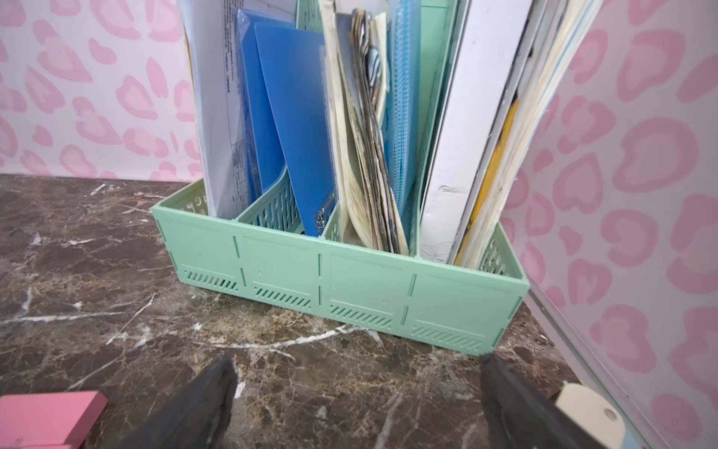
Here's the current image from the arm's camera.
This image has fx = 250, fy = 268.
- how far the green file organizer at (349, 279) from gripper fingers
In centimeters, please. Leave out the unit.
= 12.6
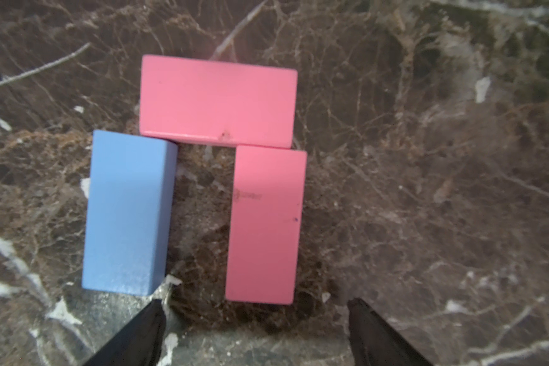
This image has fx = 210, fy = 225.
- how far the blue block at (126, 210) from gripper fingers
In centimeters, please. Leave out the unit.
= 6.9
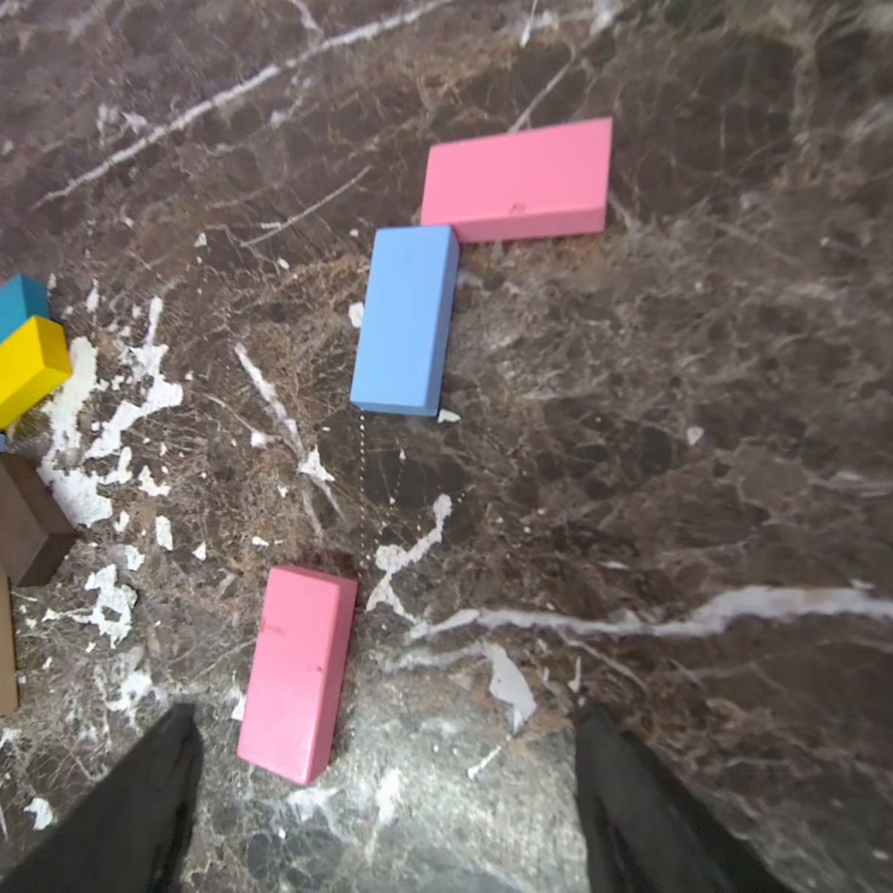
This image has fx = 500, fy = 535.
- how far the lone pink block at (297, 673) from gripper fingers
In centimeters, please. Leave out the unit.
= 8.1
